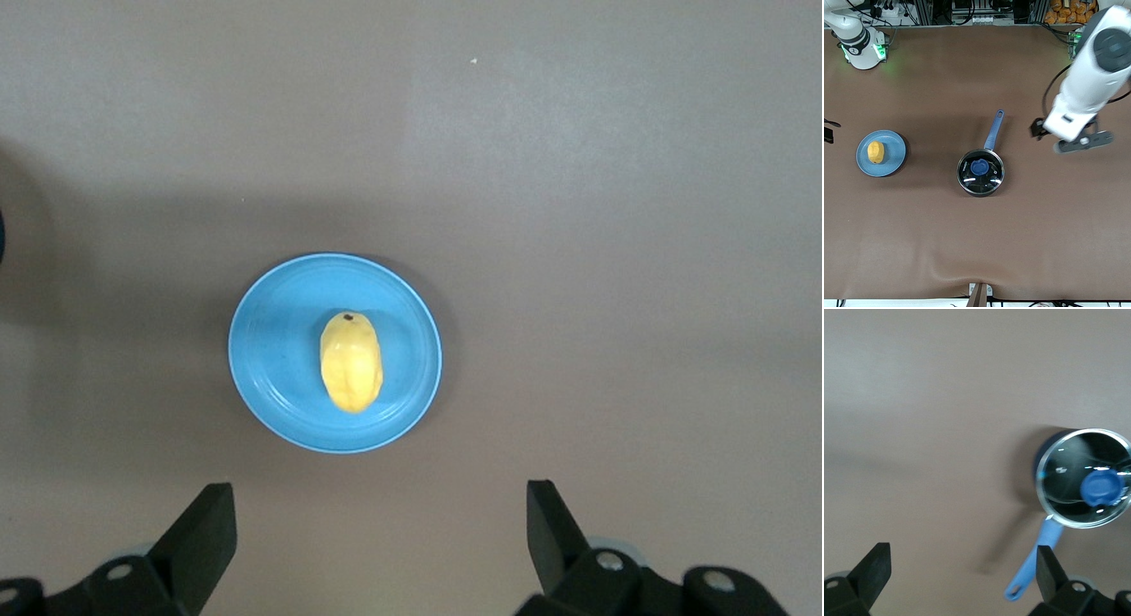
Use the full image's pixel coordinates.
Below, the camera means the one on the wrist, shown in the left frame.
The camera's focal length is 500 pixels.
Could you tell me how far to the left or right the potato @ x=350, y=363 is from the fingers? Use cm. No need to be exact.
4 centimeters to the left.

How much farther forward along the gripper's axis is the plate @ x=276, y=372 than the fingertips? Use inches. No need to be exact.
Around 12 inches.

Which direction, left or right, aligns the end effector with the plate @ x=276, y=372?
Left.

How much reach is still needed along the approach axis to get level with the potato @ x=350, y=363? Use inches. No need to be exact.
Around 10 inches.

